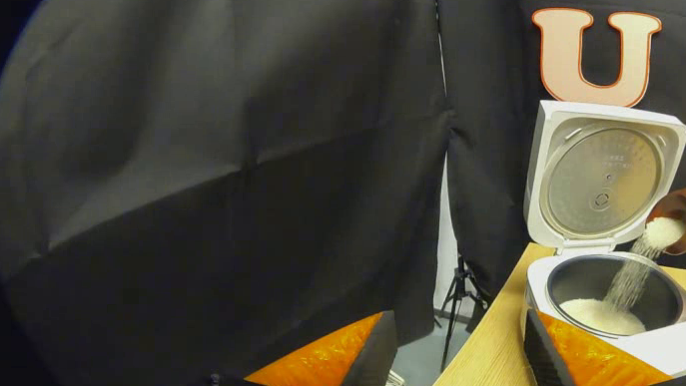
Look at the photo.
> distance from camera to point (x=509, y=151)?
0.828 meters.
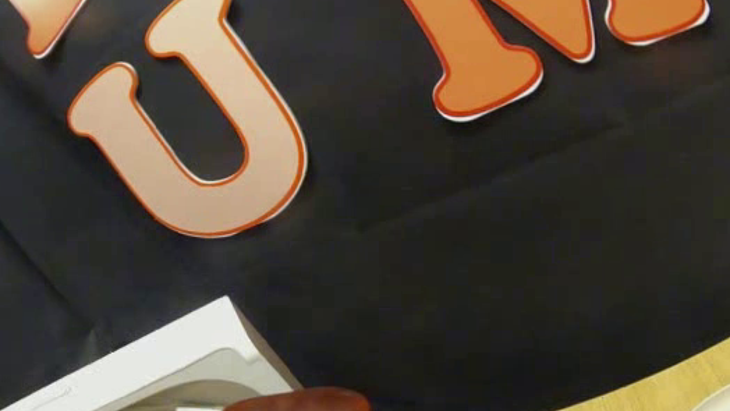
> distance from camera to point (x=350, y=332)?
0.613 meters.
